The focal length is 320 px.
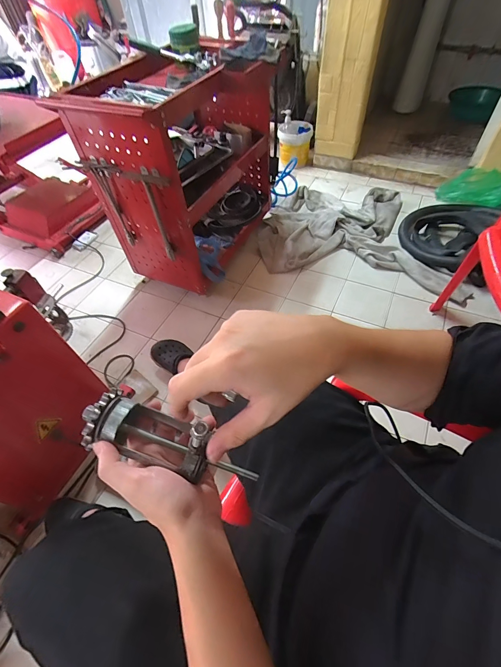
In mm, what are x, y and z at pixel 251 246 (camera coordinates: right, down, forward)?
(3, -425, 1561)

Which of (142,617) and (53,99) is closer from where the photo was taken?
(142,617)

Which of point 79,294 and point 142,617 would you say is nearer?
point 142,617

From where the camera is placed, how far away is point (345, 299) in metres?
1.356

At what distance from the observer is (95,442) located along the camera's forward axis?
0.906ft

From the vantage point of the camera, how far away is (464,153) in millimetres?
2032

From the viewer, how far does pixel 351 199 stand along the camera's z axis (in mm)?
1907

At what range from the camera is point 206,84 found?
0.953 metres

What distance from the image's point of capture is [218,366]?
210 mm

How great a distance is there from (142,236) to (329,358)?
1147 millimetres

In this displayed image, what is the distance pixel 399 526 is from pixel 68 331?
55.58 inches

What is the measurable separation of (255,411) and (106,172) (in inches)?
42.25

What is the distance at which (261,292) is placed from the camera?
55.21 inches

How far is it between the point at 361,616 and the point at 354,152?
2383mm

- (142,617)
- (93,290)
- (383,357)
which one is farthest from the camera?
(93,290)

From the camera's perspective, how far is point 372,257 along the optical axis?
4.780ft

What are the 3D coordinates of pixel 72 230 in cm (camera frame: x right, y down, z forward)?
(-98.2, -57.0, 176.0)

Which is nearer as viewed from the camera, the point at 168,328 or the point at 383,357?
the point at 383,357

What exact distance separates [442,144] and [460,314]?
156.3cm

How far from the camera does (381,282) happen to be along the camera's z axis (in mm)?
1400

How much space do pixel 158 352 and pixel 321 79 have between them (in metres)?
1.830

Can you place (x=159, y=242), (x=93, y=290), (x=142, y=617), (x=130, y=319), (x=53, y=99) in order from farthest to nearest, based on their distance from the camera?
(x=93, y=290) → (x=130, y=319) → (x=159, y=242) → (x=53, y=99) → (x=142, y=617)

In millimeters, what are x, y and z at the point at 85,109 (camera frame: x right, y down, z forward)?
(-448, -609, 868)
